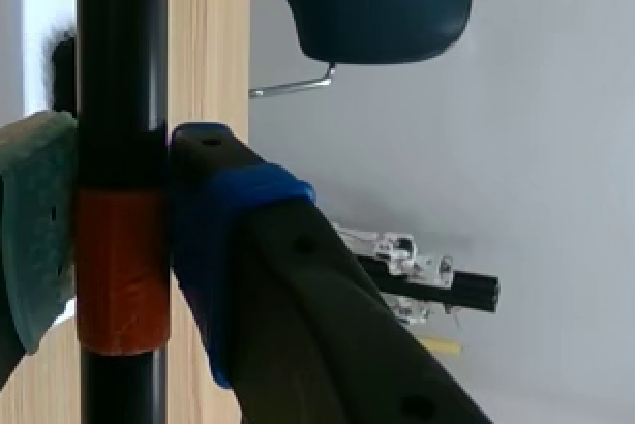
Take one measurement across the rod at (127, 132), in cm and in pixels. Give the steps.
Real size ≈ 1.3 cm
Edges: (77, 132), (166, 132)
Size in pixels = 166 - 77 = 89 px
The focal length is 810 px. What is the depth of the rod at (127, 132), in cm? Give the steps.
Depth = focal length * real size / size in pixels = 810 * 1.3 / 89 = 11.8 cm
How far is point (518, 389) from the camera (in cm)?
226.3
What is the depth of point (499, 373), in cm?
224.2
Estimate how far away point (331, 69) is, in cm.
112.5
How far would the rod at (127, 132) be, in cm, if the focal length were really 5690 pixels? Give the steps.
Depth = focal length * real size / size in pixels = 5690 * 1.3 / 89 = 83.1 cm
